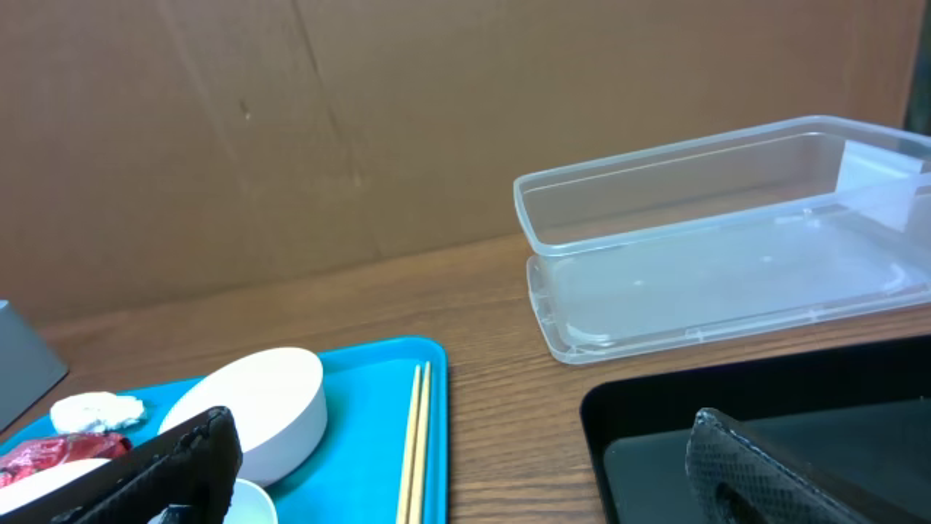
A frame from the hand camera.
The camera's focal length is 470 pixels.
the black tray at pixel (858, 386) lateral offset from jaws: 240 millimetres right
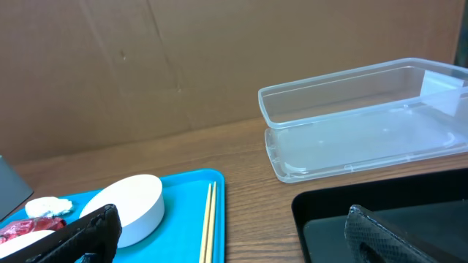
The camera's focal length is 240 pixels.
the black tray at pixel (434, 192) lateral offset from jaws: 243 millimetres right
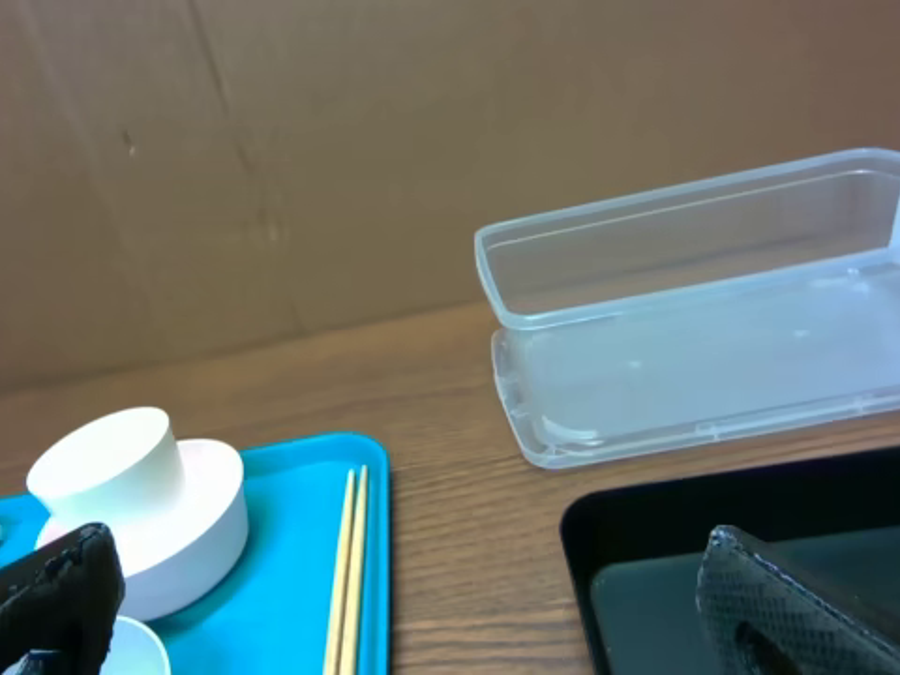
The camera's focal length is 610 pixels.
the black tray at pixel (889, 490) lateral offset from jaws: 225 millimetres right
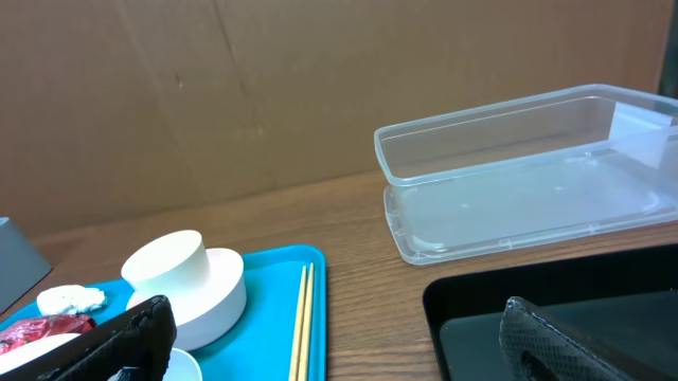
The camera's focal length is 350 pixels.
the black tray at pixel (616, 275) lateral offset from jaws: 231 millimetres right
